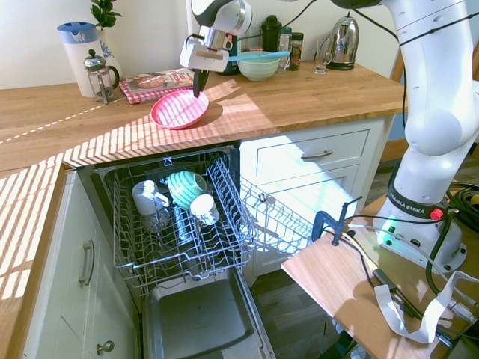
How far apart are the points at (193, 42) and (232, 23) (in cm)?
13.6
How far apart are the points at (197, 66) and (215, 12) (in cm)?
20.5
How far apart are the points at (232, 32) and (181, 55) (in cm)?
16.9
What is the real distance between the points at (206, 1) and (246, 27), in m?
0.144
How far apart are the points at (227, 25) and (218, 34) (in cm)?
9.6
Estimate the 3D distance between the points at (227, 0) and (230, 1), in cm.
0.6
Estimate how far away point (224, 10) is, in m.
0.773
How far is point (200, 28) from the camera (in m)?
0.904
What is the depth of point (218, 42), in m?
0.920
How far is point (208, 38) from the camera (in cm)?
90.4
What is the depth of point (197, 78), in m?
0.986
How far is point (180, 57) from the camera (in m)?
0.900
